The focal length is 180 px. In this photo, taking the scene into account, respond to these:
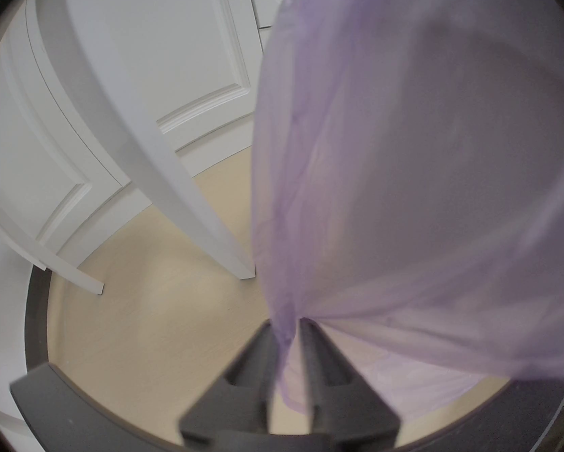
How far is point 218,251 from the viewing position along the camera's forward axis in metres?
0.164

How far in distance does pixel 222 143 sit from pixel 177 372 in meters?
0.456

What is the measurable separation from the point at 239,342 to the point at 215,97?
17.23 inches

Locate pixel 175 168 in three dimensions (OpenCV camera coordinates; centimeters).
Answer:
(-6.8, -3.7, 9.9)

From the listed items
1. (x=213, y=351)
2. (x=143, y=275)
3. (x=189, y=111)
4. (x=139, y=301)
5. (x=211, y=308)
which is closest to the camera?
(x=213, y=351)

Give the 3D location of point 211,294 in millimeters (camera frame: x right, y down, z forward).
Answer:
(-103, 98, 234)

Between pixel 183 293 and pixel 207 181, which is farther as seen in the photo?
pixel 207 181

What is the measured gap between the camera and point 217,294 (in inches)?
9.16

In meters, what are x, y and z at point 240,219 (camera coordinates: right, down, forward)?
(-0.072, -0.012, 0.304)

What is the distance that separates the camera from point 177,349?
0.193 meters

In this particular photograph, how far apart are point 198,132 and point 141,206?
0.232 m

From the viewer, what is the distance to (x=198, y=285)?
0.245 meters

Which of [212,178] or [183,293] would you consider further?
[212,178]

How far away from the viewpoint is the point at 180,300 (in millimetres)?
235

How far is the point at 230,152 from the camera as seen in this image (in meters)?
0.422

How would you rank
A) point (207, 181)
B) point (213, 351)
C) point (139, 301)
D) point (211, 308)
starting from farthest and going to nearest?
point (207, 181) → point (139, 301) → point (211, 308) → point (213, 351)

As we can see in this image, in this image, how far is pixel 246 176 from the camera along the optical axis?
0.371 m

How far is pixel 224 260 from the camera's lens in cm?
18.2

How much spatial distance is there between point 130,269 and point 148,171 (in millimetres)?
332

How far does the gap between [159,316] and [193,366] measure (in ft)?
0.321

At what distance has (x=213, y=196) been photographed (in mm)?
354

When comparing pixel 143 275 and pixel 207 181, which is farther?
pixel 207 181

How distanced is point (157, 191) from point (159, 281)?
244 mm
